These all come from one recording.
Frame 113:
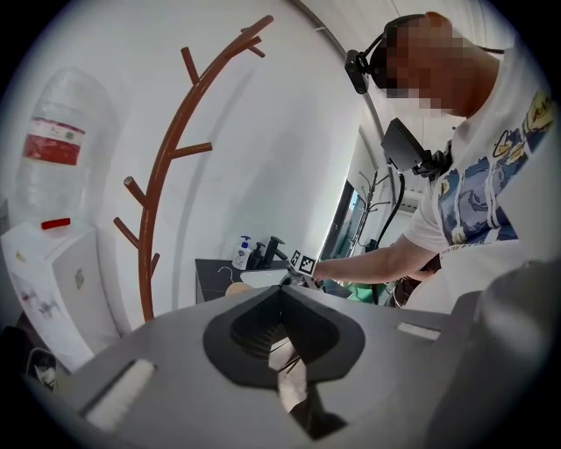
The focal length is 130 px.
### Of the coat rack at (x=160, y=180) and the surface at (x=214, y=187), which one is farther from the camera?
the surface at (x=214, y=187)

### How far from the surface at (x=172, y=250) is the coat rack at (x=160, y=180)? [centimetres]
~41.8 centimetres

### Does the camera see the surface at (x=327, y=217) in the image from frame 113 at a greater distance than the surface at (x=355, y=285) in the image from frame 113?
no

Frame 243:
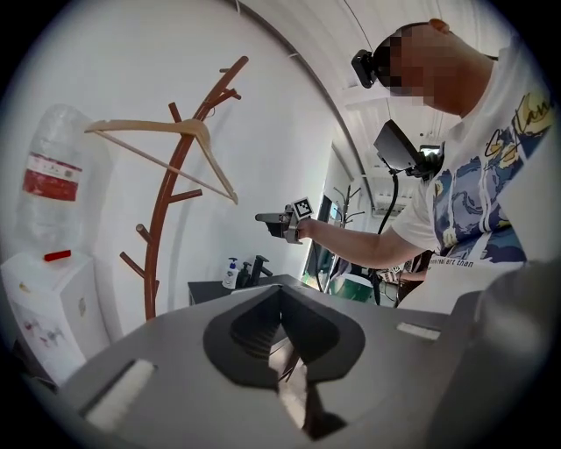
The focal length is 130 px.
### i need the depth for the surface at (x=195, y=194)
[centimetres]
~29.6 centimetres

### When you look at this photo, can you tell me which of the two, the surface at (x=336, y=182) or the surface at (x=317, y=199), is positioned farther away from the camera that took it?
the surface at (x=336, y=182)

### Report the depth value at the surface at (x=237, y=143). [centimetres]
~64.8 centimetres

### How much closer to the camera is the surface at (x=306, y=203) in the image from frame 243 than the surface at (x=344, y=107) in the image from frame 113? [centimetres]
46.8 centimetres

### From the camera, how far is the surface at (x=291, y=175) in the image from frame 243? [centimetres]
~99.1 centimetres

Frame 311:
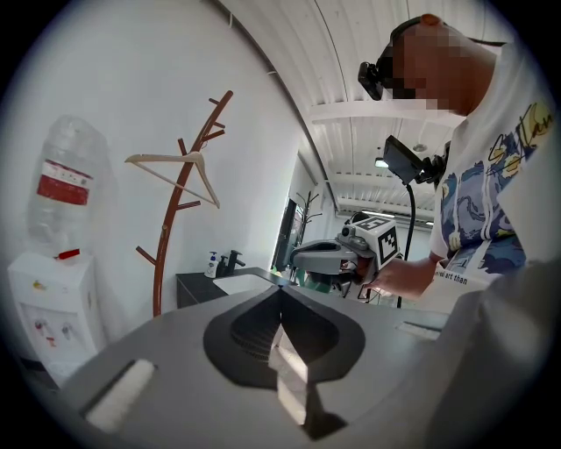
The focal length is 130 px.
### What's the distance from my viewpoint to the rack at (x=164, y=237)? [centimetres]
~37.2 centimetres

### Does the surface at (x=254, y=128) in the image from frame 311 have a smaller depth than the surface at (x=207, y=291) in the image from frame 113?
no

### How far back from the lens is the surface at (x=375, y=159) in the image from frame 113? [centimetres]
~199.4 centimetres

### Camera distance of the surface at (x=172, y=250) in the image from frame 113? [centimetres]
~48.5 centimetres

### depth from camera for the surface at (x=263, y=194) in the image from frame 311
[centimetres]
~126.1 centimetres

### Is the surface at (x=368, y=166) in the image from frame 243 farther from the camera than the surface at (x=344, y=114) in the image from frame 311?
yes

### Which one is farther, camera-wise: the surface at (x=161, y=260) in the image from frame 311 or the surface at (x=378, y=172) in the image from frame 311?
the surface at (x=378, y=172) in the image from frame 311

